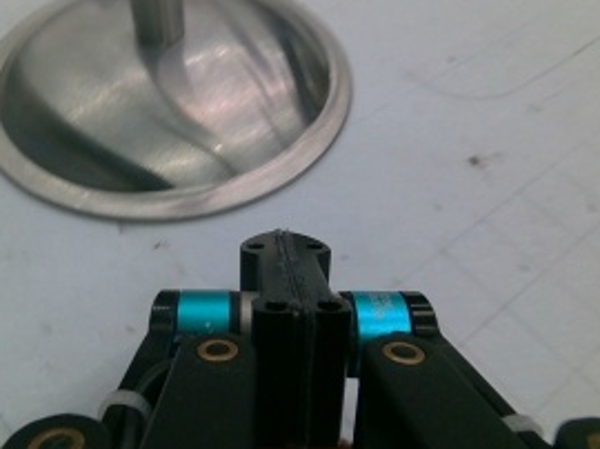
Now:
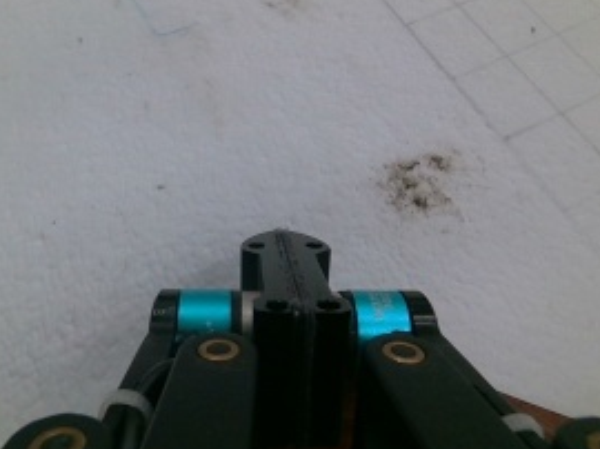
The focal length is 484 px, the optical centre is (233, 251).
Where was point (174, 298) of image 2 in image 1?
on the gripper
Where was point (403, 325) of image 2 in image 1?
on the gripper
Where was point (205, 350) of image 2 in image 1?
on the gripper
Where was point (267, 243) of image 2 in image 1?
on the gripper
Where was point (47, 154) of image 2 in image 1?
out of view
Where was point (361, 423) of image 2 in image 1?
on the gripper
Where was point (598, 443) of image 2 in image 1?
on the gripper
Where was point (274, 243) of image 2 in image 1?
on the gripper
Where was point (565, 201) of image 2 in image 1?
out of view
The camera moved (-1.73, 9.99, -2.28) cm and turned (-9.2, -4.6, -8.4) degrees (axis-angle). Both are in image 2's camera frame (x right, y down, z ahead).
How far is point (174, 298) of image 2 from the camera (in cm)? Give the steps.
In image 1: it moves with the camera, so can't triangulate
Depth ≈ 8.2 cm
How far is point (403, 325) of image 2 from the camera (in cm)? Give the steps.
In image 1: it moves with the camera, so can't triangulate
Depth ≈ 7.7 cm
